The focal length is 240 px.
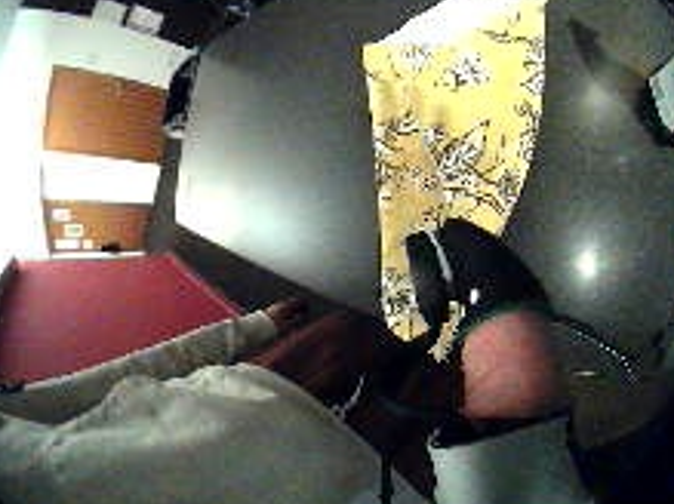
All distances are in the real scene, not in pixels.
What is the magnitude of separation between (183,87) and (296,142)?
4.763ft

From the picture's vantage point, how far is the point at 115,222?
9.273 feet

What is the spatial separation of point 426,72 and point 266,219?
0.349 m

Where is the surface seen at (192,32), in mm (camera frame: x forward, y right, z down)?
(1829, -1817, -2720)

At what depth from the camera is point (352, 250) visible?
33.3cm

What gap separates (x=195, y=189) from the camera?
0.585m

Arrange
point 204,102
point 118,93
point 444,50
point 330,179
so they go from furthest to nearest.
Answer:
point 118,93
point 204,102
point 330,179
point 444,50

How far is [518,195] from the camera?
0.215 meters

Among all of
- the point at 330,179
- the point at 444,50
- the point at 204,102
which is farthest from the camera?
the point at 204,102

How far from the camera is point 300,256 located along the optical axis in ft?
1.270

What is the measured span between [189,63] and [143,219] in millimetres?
3241

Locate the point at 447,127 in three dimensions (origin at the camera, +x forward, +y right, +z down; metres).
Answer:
(0.225, 0.125, -0.132)

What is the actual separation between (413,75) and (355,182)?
16.1 centimetres

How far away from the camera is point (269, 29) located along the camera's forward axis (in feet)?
1.235

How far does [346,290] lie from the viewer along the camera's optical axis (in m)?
0.347

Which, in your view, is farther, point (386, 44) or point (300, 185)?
point (300, 185)

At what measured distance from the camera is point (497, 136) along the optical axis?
193 millimetres

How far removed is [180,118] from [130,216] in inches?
125.40

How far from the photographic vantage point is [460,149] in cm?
22.1

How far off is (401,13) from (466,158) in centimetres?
24.8

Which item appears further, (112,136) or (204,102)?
(112,136)

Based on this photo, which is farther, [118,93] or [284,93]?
[118,93]

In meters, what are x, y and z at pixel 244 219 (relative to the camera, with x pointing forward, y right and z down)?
(0.462, -0.188, -0.063)
